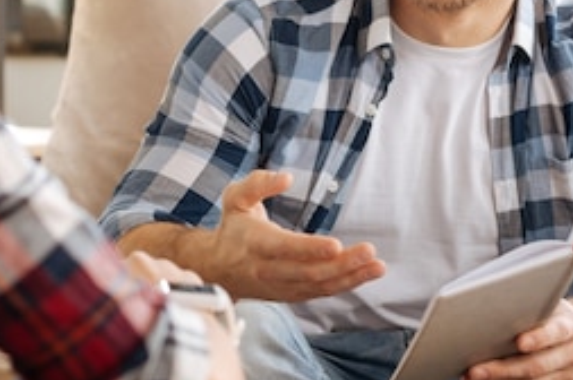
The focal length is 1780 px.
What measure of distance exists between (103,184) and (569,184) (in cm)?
61

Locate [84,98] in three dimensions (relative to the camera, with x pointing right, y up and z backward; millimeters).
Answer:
(-269, 122, -2364)

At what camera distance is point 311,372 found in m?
1.80

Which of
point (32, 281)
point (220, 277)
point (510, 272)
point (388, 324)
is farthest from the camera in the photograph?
point (388, 324)

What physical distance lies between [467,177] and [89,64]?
596 millimetres

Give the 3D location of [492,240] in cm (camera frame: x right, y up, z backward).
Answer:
(23, -6, -204)

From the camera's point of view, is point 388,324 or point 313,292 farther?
point 388,324

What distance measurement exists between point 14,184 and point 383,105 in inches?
46.3

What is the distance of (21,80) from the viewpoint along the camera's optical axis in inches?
205

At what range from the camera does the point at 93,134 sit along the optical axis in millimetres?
2330

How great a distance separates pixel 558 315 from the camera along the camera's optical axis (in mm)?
1704

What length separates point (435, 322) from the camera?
1438mm

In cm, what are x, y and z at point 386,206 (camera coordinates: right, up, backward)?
(11, -2, -204)

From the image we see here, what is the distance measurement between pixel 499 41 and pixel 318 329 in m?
0.41

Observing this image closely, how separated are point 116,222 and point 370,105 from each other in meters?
0.33

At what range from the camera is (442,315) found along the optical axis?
4.70 feet

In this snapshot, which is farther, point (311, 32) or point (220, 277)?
point (311, 32)

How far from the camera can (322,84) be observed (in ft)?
6.81

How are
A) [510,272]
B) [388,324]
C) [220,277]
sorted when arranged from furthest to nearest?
[388,324] > [220,277] > [510,272]

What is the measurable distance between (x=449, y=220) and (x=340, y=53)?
0.24 meters

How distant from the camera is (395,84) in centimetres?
208

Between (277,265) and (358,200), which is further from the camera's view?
(358,200)

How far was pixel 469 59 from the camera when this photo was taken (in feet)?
6.89
